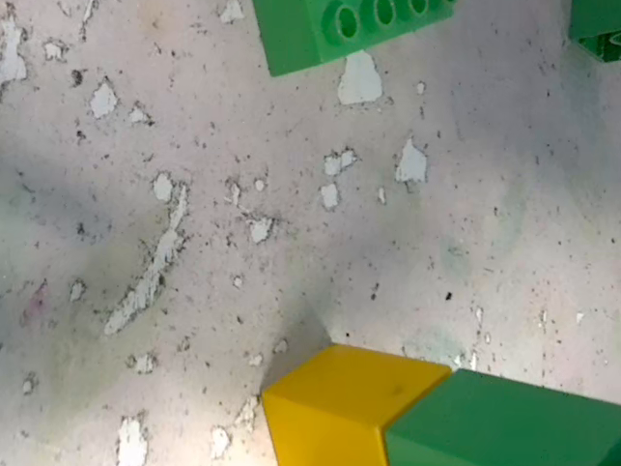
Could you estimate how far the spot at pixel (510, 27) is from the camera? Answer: 27.6 cm
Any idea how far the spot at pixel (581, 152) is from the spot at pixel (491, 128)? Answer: 7.1 cm
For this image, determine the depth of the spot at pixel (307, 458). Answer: 17.9 cm
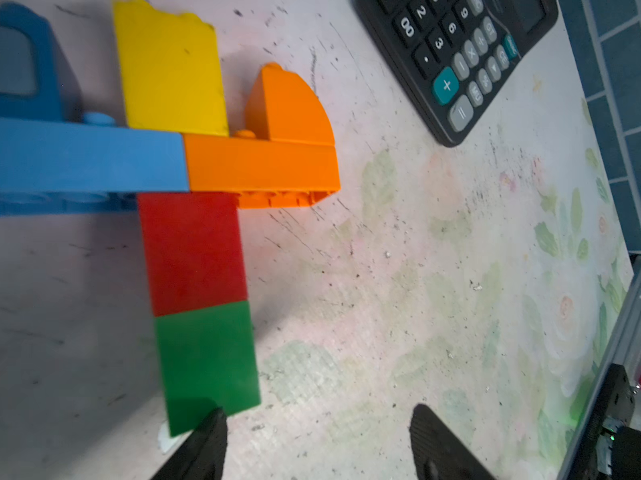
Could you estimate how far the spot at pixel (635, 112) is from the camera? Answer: 37.4 cm
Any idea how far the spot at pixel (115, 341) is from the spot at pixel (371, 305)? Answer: 12.8 cm
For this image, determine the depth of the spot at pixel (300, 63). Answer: 15.6 cm
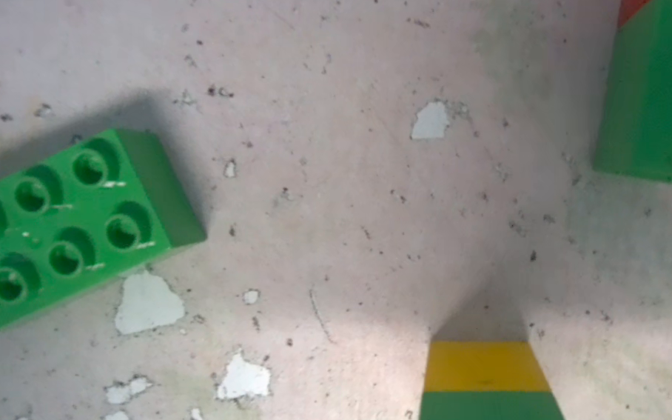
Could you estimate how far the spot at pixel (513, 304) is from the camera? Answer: 14.7 cm
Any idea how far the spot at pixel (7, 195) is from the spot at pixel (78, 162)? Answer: 2.1 cm
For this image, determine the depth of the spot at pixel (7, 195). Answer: 15.5 cm
